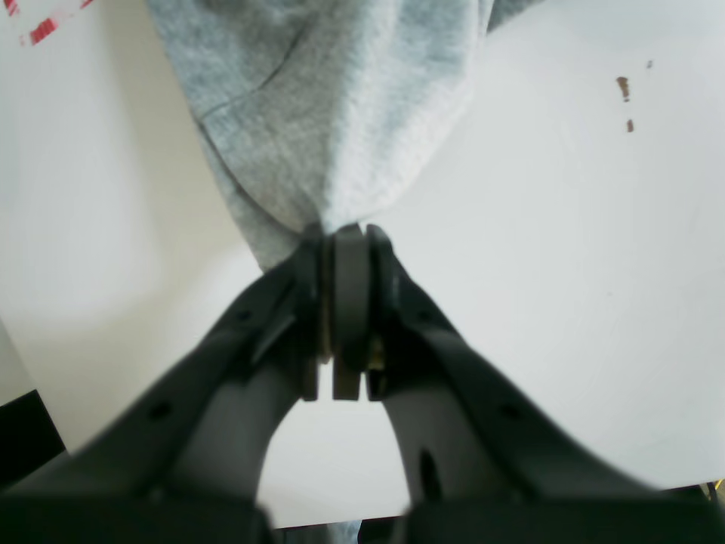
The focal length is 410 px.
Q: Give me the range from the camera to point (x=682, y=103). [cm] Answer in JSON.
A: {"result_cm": 17.3}
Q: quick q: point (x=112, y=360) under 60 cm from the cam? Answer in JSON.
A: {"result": true}
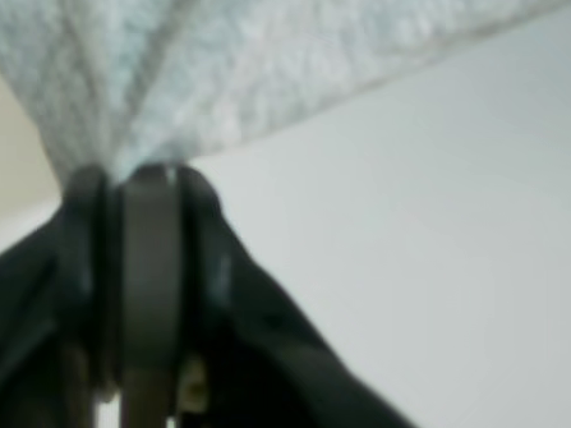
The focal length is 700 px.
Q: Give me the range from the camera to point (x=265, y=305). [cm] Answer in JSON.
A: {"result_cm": 9.3}
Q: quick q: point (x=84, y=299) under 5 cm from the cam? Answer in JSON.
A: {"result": false}
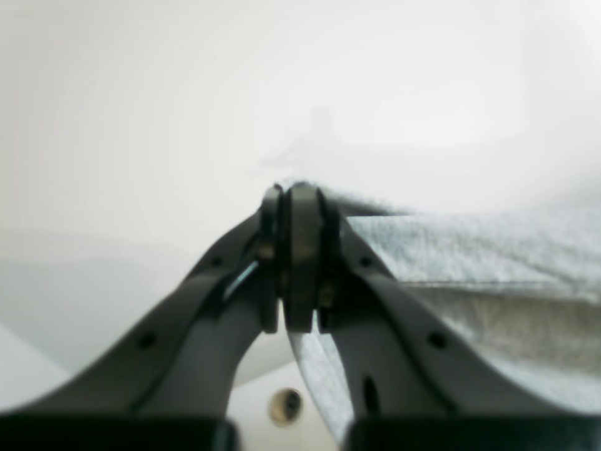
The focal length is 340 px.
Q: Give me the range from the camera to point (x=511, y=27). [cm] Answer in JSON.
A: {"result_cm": 40.4}
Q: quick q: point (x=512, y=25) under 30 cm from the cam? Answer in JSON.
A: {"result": false}
